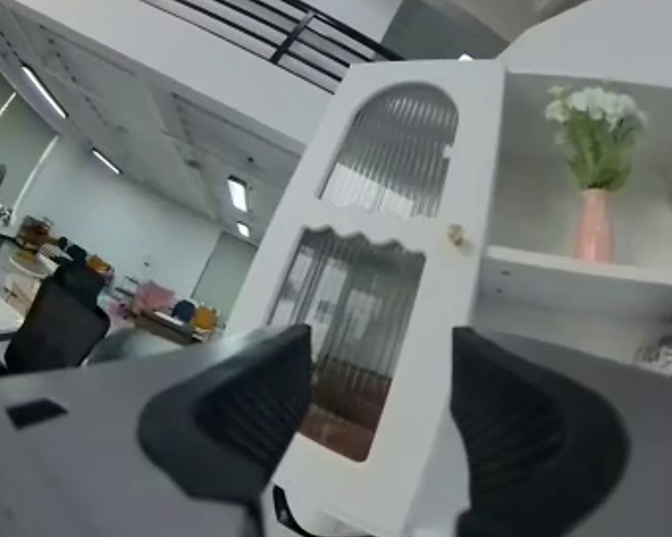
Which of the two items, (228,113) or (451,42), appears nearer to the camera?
(228,113)

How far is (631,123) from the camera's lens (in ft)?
0.846

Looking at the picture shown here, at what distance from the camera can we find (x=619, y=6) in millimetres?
695

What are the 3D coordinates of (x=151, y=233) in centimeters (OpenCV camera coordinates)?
(-390.2, -54.4, 599.3)

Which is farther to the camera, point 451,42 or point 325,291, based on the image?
point 451,42

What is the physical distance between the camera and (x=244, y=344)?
8.5 centimetres

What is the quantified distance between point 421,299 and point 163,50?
2233mm

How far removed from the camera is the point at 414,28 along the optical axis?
2881mm

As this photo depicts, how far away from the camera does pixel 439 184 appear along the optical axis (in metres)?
0.352

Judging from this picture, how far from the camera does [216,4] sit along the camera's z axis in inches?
70.53

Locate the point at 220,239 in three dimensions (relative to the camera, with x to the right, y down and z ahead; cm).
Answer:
(-255.7, -55.2, 658.1)

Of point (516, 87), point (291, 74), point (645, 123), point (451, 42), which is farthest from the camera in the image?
point (451, 42)

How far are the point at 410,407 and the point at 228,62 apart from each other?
7.029 feet

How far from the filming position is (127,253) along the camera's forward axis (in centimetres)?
587.6

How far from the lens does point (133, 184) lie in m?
5.806

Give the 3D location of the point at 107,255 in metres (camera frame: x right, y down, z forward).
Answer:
(-4.767, -0.006, 5.749)

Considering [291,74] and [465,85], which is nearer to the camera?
[465,85]

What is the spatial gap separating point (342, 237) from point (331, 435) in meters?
0.232

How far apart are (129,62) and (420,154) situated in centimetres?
225.5

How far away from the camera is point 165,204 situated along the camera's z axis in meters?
6.011

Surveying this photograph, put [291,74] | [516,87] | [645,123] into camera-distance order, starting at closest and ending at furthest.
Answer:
[645,123] → [516,87] → [291,74]

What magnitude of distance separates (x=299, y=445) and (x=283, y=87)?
1987 millimetres

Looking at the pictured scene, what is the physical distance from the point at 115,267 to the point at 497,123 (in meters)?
7.300
